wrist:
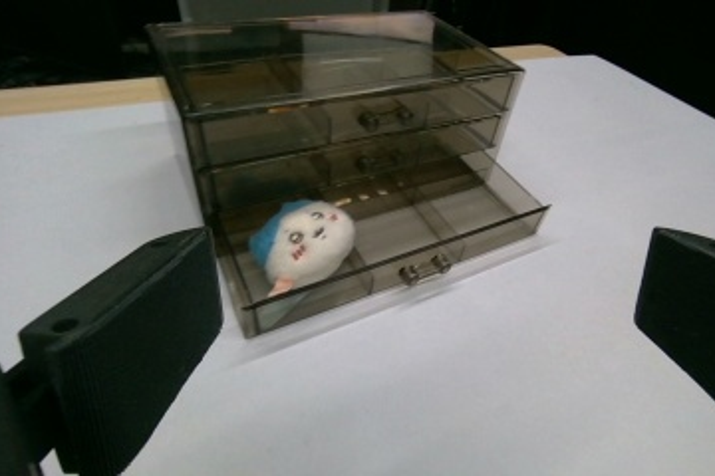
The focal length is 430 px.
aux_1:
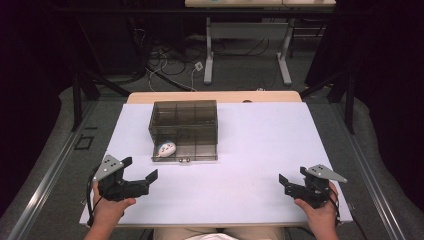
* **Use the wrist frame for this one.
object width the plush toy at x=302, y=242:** 6.1 centimetres
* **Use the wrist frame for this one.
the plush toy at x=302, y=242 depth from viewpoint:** 25.0 centimetres
